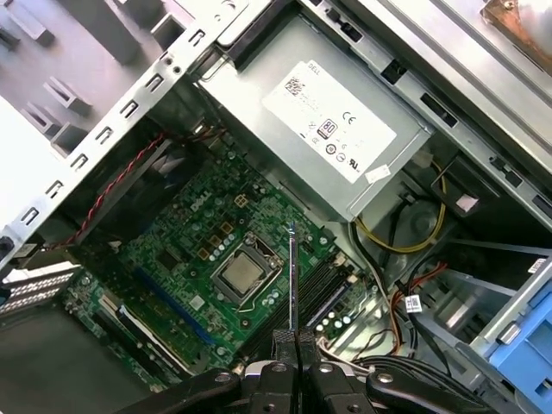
**Question:** Of the point at (435,364) and the point at (545,297), which lies nearer to the camera?
**Answer:** The point at (545,297)

**Question:** Of the point at (463,168) and the point at (466,372), which lies nearer to the camera?
**Answer:** The point at (463,168)

**Question:** What's the depth to the white printed label @ (329,129)? Don't use digits.
**Answer:** Twenty-two centimetres

**Question:** how far away is the grey power supply @ (246,82) from the camera in this shot
Don't use digits.
**Answer:** Twenty-two centimetres

**Question:** Can you tell how far the point at (413,23) is from the camera? Don't use digits.
**Answer:** Thirty-eight centimetres

**Question:** what is distance of the point at (349,304) to the camera
Don't use digits.
**Answer:** Thirty-five centimetres

**Question:** Estimate the distance from the camera to the point at (216,219). Don't use digits.
**Answer:** Thirty-six centimetres

